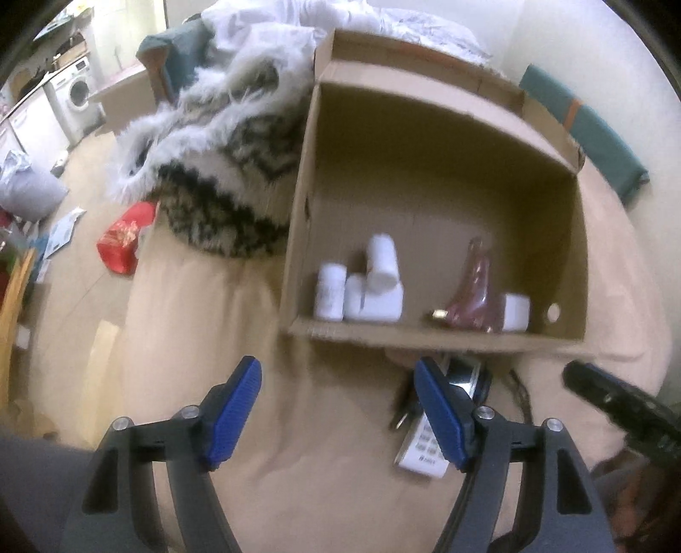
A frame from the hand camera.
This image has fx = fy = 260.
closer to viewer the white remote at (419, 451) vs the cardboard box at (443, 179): white remote
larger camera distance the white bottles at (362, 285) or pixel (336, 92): white bottles at (362, 285)
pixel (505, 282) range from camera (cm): 27
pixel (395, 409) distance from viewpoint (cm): 21
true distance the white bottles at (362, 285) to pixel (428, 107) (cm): 17
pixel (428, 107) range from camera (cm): 16
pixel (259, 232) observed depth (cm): 25
